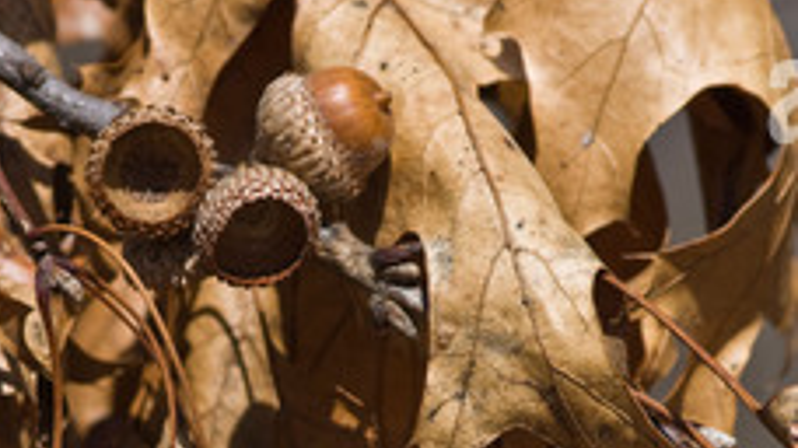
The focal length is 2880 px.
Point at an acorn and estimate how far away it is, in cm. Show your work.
Pixel: (327, 127)
Edges: (260, 103), (386, 152)
Span in pixels = √((386 - 260)² + (152 - 103)²) = 135 px
True span ≈ 1.6 cm
Distance from the camera = focal length · true span / span in pixels = 2880 · 1.6 / 135 = 34.1 cm
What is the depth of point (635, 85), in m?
0.36
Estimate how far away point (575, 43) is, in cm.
36.1
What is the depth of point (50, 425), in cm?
36.9
